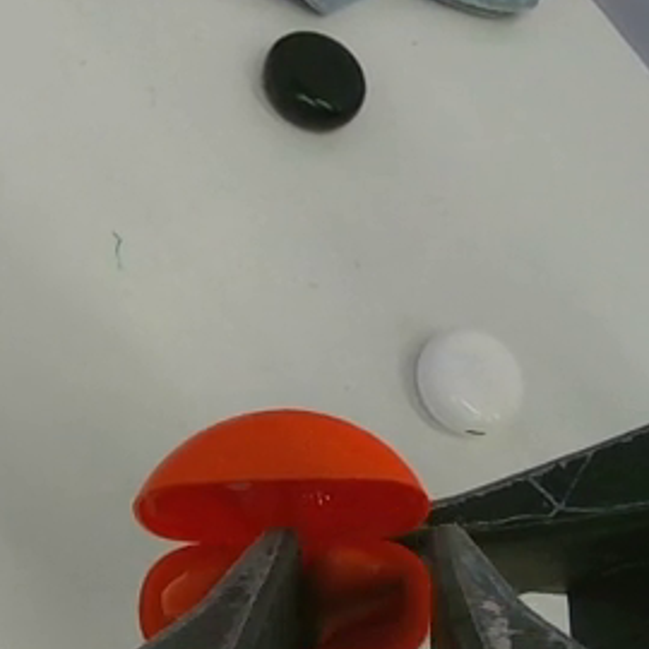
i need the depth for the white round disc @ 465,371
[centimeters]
Depth: 40.1 cm.

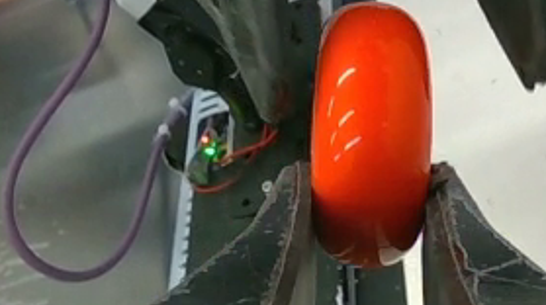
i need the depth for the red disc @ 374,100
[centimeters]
Depth: 12.1 cm.

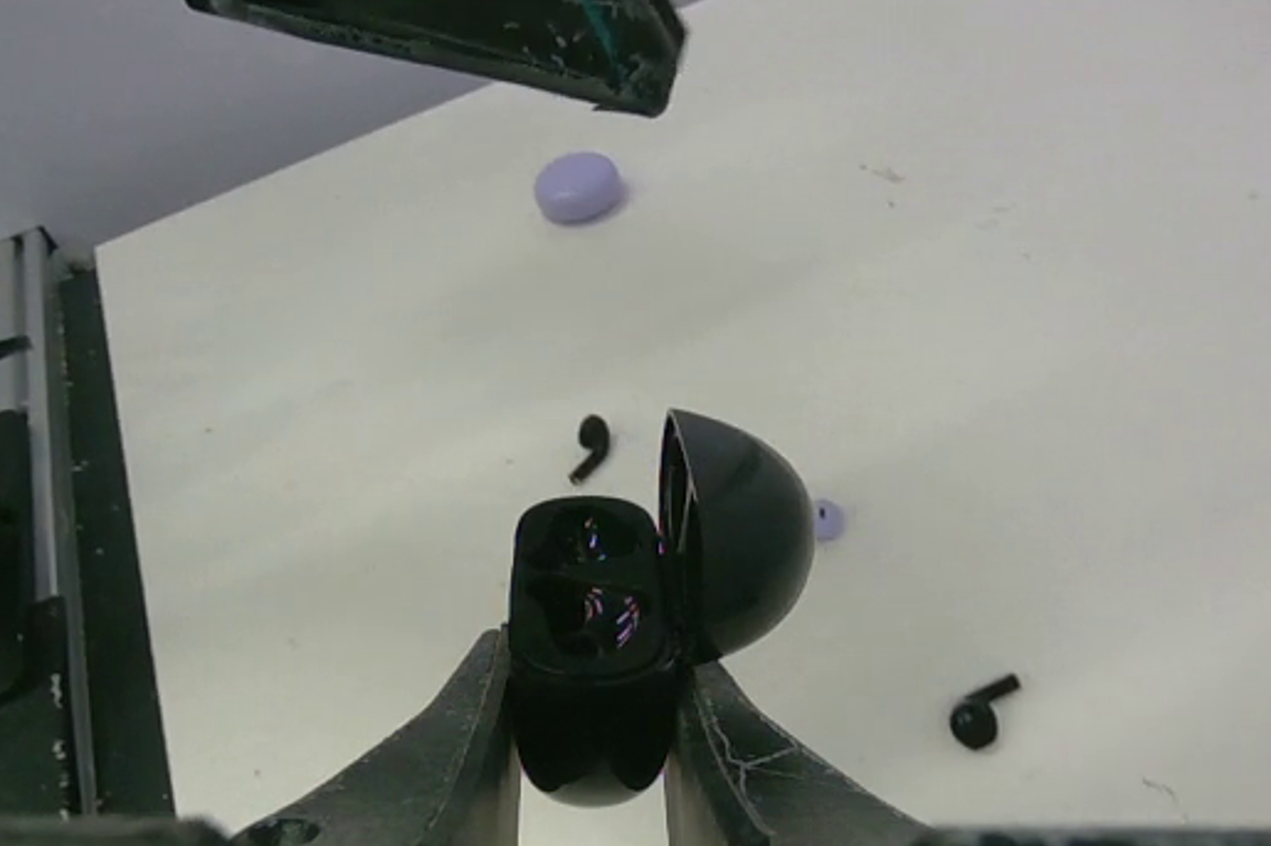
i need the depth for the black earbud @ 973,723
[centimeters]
Depth: 31.8 cm.

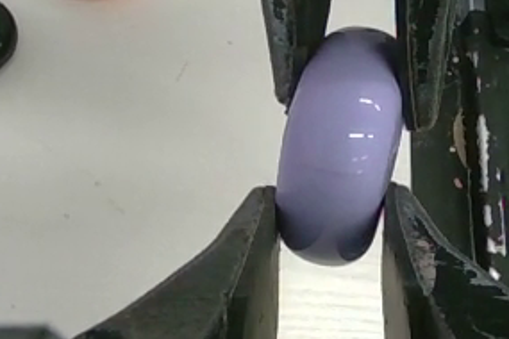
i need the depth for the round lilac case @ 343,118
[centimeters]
Depth: 12.2 cm.

